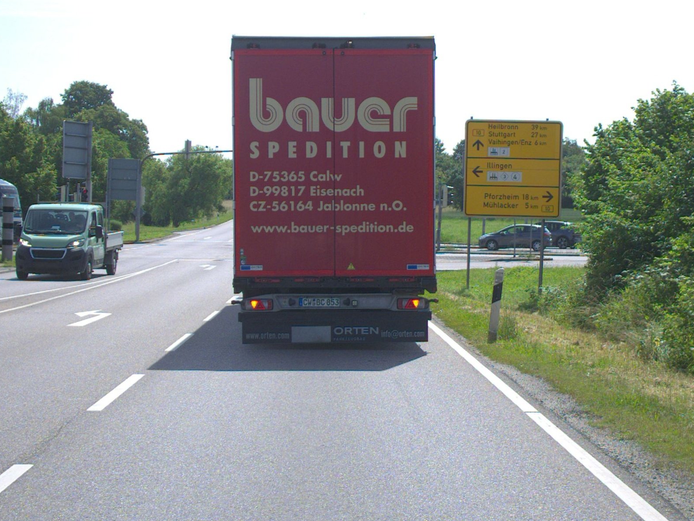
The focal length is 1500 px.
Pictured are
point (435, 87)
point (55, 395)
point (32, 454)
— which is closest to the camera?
point (32, 454)

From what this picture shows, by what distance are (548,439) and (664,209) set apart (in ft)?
63.3

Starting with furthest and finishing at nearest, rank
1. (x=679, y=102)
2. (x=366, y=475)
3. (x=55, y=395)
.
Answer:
(x=679, y=102), (x=55, y=395), (x=366, y=475)

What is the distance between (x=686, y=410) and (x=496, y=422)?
196cm

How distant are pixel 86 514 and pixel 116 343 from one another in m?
11.5

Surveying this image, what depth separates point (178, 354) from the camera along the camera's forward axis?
1825 centimetres

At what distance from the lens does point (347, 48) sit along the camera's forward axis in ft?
60.4

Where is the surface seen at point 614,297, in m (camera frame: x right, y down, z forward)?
(5.08, 0.70, 28.57)

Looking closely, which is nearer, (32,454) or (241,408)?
(32,454)

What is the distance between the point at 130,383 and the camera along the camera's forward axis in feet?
48.5

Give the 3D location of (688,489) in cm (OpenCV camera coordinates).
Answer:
(207, 138, 910)

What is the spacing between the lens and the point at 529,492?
882 centimetres

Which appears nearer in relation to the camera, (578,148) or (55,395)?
(55,395)

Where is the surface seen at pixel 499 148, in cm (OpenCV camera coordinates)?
(397, -290, 3904)

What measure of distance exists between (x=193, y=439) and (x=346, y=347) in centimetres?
849

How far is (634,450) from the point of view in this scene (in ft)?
35.2

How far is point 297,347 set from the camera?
1917 cm

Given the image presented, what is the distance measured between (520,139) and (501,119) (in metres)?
0.71

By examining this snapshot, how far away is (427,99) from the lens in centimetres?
1848

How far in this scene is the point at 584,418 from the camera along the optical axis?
1242cm

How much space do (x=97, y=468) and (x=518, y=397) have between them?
5.18 metres

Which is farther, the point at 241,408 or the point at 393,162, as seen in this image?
the point at 393,162

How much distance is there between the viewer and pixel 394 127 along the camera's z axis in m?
18.5
